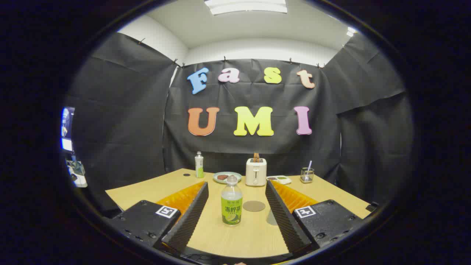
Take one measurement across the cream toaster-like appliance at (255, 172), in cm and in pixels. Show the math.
Physical span ≈ 12.2 cm
Edge pixels: (245, 172), (266, 172)
Span in pixels = 266 - 245 = 21 px
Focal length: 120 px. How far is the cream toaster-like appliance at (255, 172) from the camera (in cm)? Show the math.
Distance from the camera = focal length · physical span / span in pixels = 120 · 12.2 / 21 = 69.7 cm
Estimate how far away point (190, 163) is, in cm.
100.3
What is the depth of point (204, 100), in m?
1.101
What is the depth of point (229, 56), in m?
1.201
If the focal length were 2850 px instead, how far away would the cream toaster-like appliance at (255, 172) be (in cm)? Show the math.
Distance from the camera = focal length · physical span / span in pixels = 2850 · 12.2 / 21 = 1655.7 cm
